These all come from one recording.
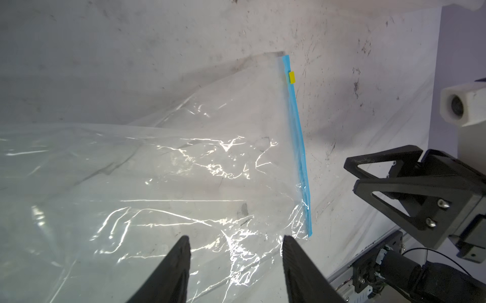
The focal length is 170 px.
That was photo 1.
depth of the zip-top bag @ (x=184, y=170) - 183 millimetres
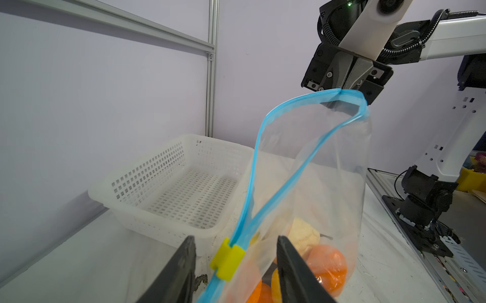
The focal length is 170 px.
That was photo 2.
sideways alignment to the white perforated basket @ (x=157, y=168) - 216 millimetres to the left
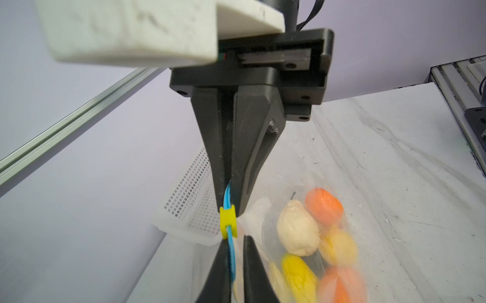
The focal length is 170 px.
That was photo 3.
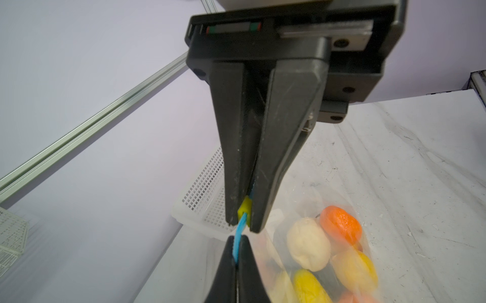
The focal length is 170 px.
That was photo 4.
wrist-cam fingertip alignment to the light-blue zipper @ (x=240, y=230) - 2 millimetres to the right and 11 millimetres up
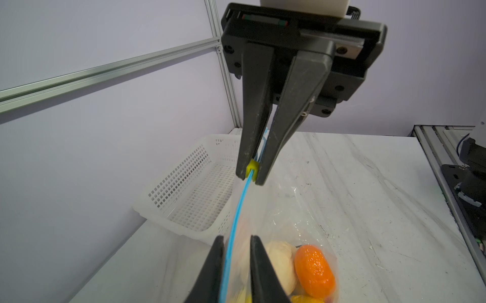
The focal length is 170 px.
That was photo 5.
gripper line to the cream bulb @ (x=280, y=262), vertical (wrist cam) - 166 millimetres down
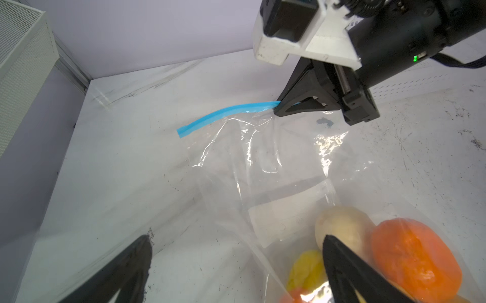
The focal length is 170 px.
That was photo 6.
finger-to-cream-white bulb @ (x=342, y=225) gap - 166 millimetres
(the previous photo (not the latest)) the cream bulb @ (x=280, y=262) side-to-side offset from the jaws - 64 millimetres to the right
